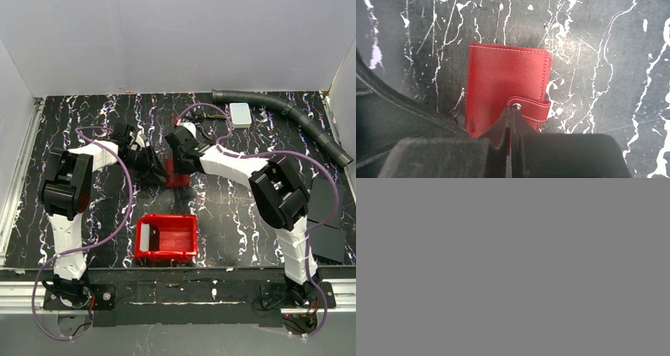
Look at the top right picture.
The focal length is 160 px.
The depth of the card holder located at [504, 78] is 146 millimeters.
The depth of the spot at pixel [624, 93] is 156 millimeters.
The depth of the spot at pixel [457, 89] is 170 millimeters.
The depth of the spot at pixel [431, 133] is 129 millimeters.
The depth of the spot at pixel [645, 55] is 146 millimeters.
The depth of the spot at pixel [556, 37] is 149 millimeters.
